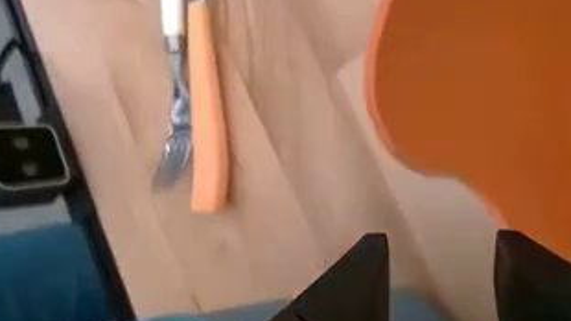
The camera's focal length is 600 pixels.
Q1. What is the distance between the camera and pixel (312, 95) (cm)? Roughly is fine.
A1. I'd estimate 29 cm.

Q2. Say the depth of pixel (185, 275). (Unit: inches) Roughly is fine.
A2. 14 in, roughly.

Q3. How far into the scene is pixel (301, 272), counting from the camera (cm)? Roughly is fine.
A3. It's roughly 30 cm from the lens.

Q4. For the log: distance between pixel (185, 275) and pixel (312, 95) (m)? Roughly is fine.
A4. approx 0.13 m

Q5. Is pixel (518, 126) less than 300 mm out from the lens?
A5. yep

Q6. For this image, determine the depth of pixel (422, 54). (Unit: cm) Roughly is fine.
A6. 13 cm or so.

